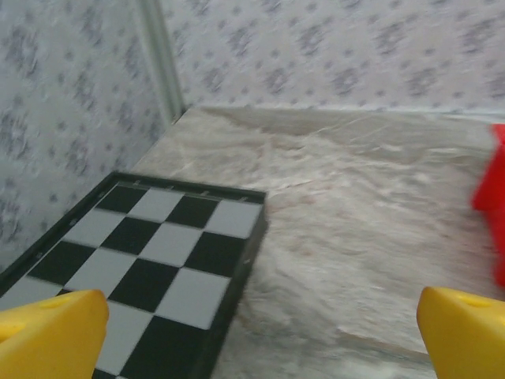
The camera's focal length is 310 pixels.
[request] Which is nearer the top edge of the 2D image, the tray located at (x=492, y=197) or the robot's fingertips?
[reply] the tray located at (x=492, y=197)
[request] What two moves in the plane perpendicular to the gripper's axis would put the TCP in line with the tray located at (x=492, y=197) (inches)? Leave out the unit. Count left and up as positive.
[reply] [-8.5, -2.3]
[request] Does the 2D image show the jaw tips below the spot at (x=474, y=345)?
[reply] no
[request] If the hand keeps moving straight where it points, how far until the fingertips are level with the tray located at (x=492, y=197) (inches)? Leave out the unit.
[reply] 7.4
